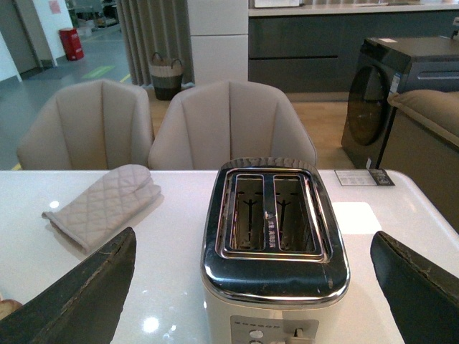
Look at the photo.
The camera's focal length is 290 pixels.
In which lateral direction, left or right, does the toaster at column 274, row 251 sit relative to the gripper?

right

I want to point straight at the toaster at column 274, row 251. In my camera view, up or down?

down

